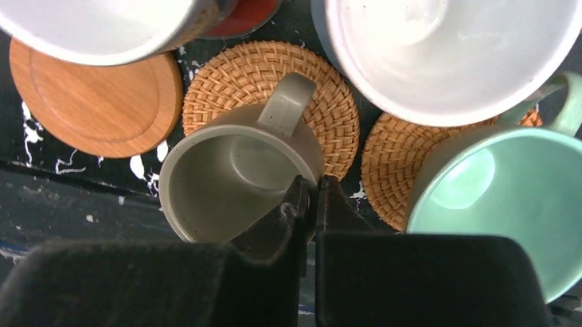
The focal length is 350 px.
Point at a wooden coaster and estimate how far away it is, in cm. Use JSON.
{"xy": [107, 109], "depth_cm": 19.1}
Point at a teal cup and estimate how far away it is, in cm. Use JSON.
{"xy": [515, 182], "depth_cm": 18.5}
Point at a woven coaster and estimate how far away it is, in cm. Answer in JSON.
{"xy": [236, 79], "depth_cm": 18.3}
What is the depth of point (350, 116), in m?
0.19
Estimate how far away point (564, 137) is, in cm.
12.8
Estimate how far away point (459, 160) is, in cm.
13.0
